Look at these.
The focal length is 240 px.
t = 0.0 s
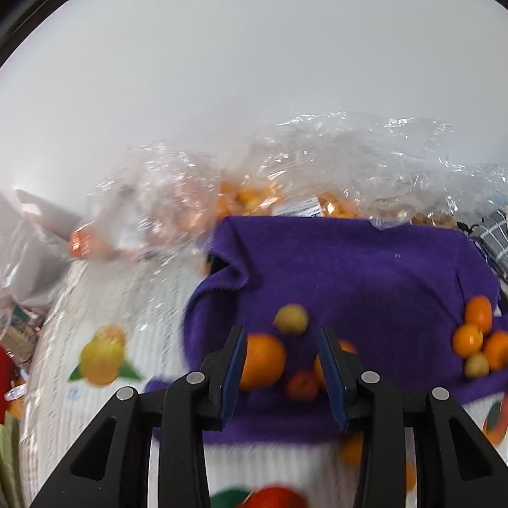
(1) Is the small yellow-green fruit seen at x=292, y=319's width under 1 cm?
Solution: no
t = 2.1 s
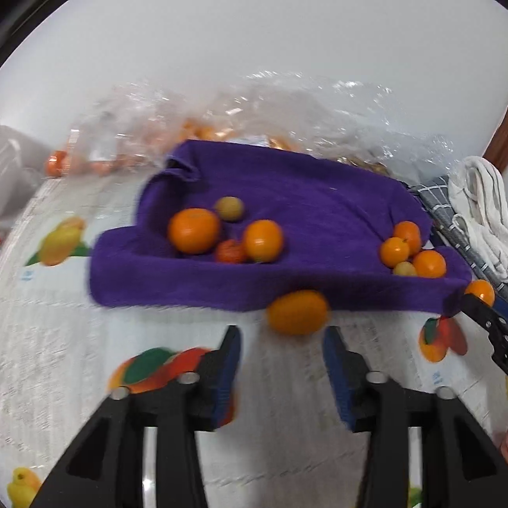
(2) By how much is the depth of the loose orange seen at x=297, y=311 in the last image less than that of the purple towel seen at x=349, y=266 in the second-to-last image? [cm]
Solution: 10.2 cm
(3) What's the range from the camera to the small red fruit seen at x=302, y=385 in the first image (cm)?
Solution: 14.8 cm
